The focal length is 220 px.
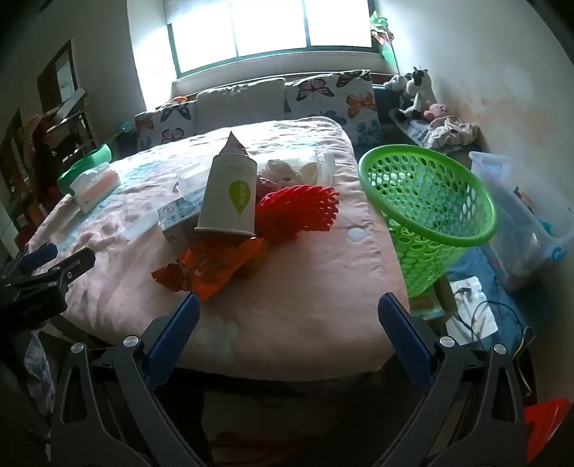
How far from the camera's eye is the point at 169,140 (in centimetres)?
121.5

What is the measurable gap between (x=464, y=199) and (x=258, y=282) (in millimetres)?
431

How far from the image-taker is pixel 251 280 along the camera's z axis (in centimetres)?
22.2

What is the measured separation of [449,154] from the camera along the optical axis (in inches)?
29.63

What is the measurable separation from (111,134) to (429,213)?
229.6 cm

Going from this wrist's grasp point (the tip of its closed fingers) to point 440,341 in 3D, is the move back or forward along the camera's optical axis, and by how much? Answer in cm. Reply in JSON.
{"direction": "back", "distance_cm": 6.8}

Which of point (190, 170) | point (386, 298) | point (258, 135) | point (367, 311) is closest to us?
point (386, 298)

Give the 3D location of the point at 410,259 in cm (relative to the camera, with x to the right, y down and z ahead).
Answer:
(19.0, 4.3, 30.6)

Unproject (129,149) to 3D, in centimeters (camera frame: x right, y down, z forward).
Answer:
(-126.2, -65.0, 132.8)

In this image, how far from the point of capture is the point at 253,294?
21.0cm

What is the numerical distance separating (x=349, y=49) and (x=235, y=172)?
2252mm

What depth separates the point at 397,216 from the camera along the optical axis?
0.26m

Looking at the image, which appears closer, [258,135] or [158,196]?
[158,196]

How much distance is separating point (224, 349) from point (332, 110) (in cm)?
128.8

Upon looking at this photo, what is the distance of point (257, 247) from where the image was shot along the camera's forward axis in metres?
0.20

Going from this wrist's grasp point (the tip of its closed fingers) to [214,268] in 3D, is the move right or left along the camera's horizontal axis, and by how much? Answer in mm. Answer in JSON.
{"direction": "left", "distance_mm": 69}

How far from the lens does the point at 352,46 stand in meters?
1.52

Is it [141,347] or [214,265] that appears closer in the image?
[141,347]

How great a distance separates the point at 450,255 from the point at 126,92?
216.9 cm

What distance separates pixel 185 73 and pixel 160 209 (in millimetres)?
2332

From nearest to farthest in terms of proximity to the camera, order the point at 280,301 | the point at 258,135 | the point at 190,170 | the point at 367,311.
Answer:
the point at 367,311 < the point at 280,301 < the point at 190,170 < the point at 258,135

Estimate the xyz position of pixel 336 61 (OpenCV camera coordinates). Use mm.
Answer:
(435, -1551, 1546)

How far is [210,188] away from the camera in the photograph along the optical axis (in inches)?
8.44

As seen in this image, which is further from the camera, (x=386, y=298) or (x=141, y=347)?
(x=386, y=298)

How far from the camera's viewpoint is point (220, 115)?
1181 millimetres

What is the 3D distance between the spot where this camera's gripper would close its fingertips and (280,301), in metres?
0.08

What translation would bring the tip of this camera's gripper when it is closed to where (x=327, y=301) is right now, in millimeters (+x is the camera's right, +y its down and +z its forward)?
(35, 28, 65)
